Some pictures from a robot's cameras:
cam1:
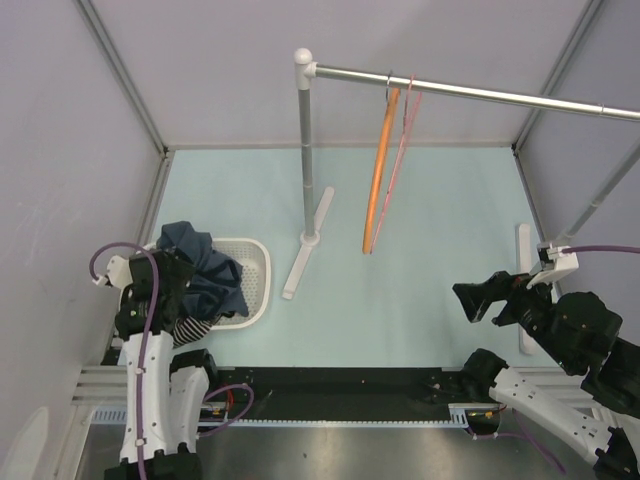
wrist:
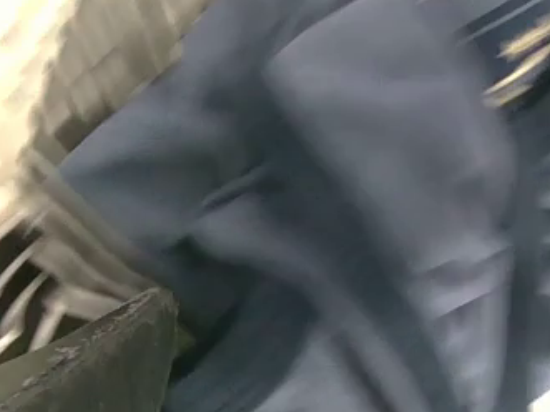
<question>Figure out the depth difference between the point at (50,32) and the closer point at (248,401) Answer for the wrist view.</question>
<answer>0.041 metres</answer>
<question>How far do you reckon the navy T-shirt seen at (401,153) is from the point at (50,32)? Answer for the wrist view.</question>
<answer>0.126 metres</answer>
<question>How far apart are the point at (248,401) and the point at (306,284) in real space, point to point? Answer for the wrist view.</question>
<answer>0.037 metres</answer>
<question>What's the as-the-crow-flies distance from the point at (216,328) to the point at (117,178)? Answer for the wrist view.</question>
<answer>0.055 metres</answer>
